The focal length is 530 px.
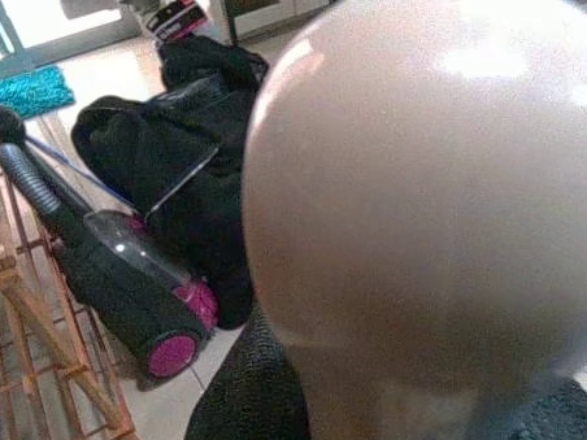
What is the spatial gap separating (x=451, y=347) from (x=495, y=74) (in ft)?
0.087

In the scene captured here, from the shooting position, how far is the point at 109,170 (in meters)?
0.923

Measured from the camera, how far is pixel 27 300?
607mm

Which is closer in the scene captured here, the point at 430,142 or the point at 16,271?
the point at 430,142

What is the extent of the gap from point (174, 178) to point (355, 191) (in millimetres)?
864

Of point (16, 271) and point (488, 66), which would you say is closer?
point (488, 66)

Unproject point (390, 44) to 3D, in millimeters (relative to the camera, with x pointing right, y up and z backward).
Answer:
(9, 17, -51)

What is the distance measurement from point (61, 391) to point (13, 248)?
453 mm

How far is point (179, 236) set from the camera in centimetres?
89.3

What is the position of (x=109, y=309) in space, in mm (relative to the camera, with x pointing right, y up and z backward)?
(-293, -144, -861)

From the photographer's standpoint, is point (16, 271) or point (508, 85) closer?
point (508, 85)

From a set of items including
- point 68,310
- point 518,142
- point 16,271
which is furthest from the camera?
point 68,310

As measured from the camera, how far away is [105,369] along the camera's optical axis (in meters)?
0.979

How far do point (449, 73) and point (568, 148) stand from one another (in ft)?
0.043

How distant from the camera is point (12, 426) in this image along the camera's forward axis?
0.911m

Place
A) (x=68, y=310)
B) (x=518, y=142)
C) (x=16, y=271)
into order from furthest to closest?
(x=68, y=310) > (x=16, y=271) > (x=518, y=142)

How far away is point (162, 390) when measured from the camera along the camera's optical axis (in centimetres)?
95.4

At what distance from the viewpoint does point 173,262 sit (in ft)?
2.972

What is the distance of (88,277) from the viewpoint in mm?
840

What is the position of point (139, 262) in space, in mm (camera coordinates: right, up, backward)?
(-247, -70, -871)

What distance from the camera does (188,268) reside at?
925 millimetres

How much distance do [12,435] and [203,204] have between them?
0.507 m
